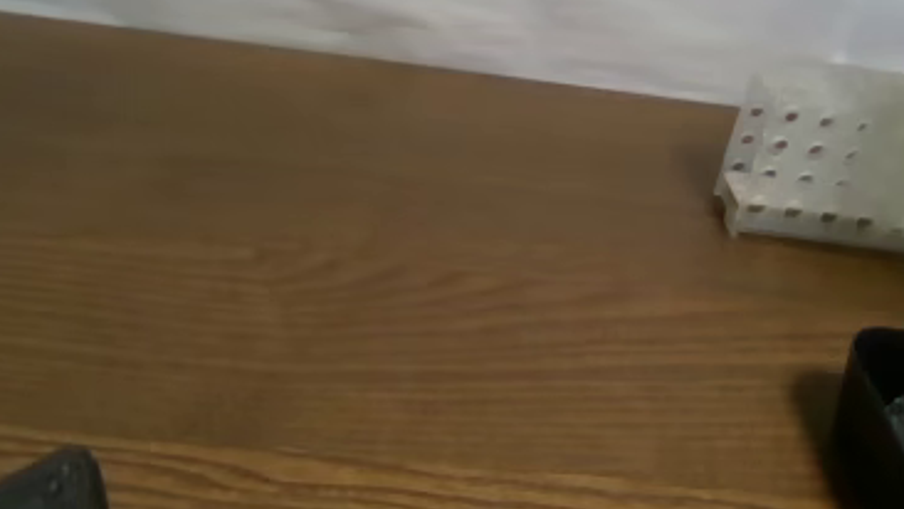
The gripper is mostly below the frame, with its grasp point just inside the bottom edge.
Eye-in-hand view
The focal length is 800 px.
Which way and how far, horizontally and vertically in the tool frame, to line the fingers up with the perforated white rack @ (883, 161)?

right: 0.205 m, then down: 0.112 m

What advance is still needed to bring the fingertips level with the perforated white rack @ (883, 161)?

~0.370 m

